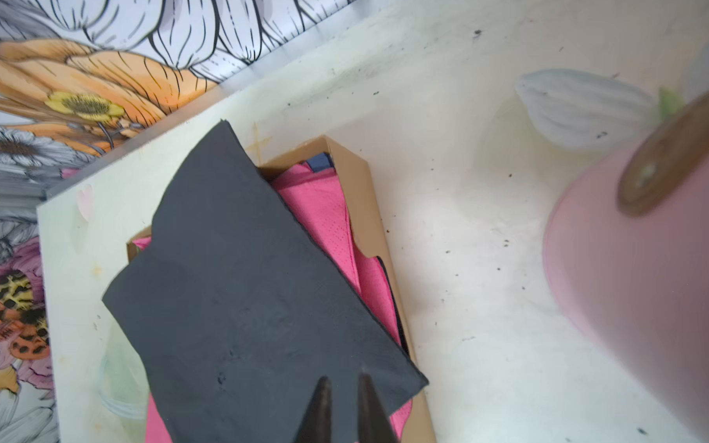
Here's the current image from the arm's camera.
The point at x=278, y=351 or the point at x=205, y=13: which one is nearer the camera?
The point at x=278, y=351, it seems.

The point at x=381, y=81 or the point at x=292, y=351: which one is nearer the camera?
The point at x=292, y=351, it seems.

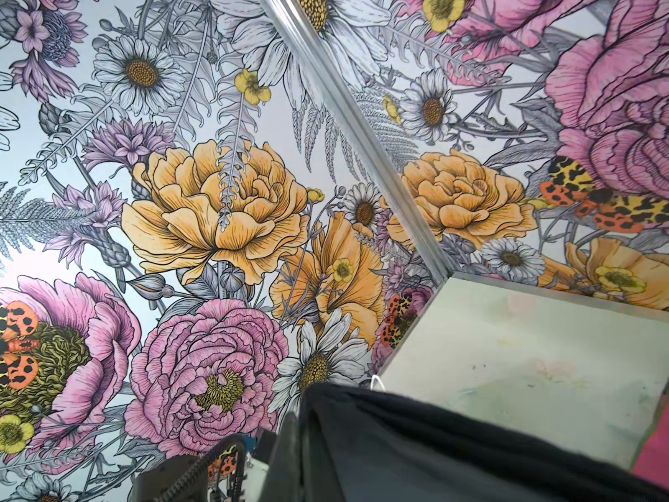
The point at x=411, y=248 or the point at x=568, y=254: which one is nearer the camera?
The point at x=568, y=254, it seems.

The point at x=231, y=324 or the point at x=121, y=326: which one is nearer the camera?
The point at x=121, y=326, it seems.

